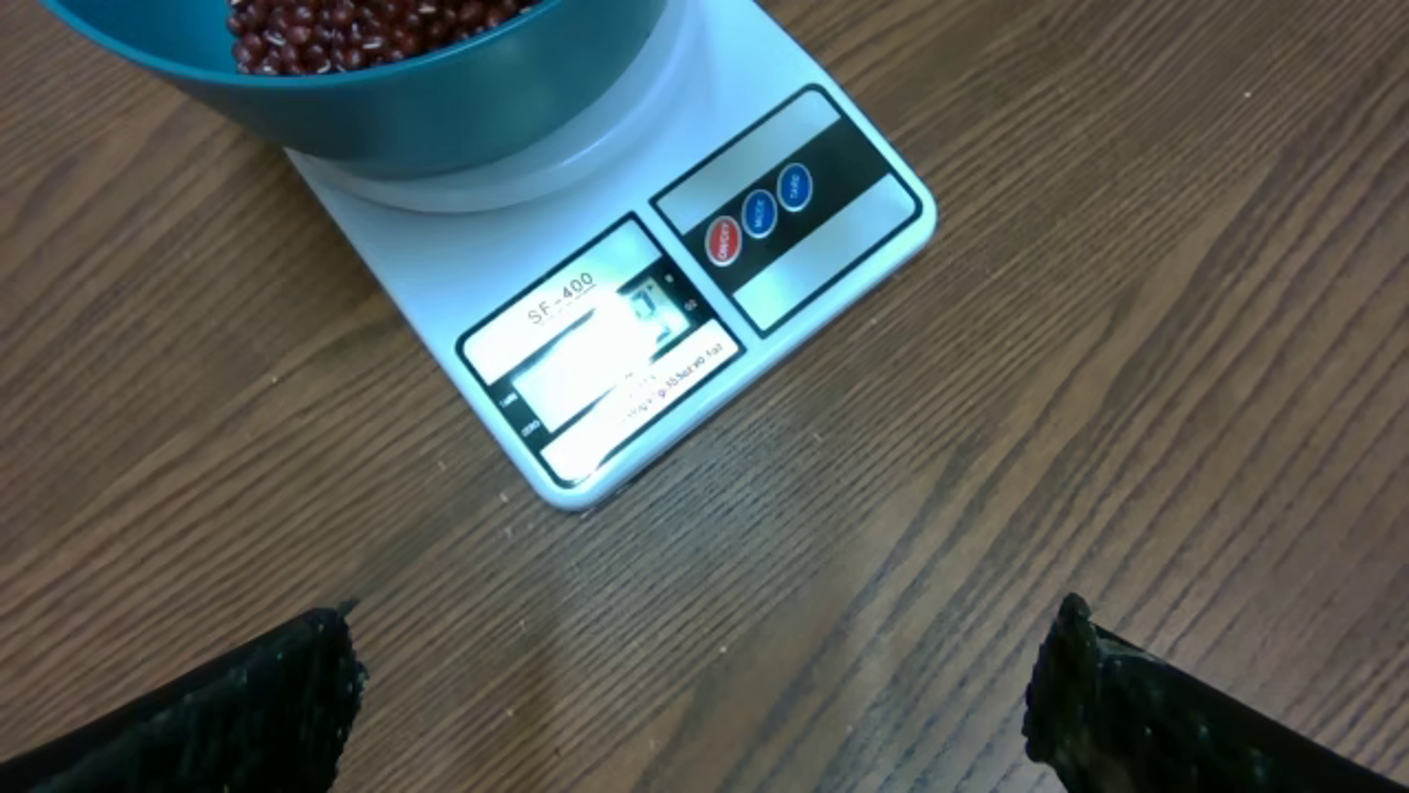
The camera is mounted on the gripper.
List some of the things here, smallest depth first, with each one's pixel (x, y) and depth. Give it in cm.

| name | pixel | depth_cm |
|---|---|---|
| teal bowl | [487, 98] | 16.1 |
| white kitchen scale | [597, 291] | 21.4 |

